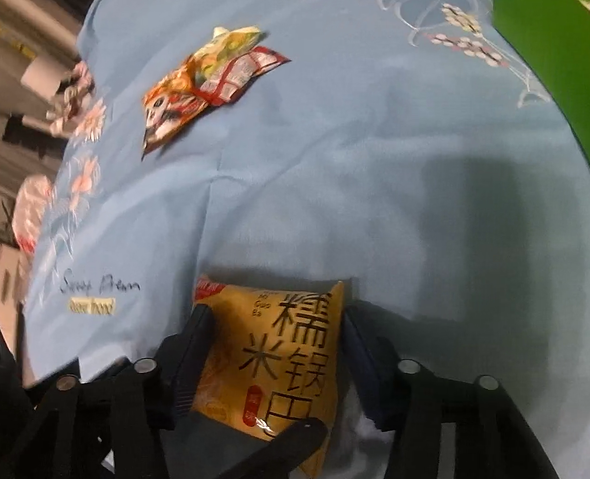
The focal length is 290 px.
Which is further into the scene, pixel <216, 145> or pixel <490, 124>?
pixel <216, 145>
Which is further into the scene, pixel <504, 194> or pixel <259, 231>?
pixel <259, 231>
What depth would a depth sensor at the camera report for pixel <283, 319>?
4.1 inches
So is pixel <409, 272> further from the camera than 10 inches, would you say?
no
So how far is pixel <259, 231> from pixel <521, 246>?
5.2 inches
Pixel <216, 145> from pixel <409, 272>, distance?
6.4 inches
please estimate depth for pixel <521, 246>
3.7 inches
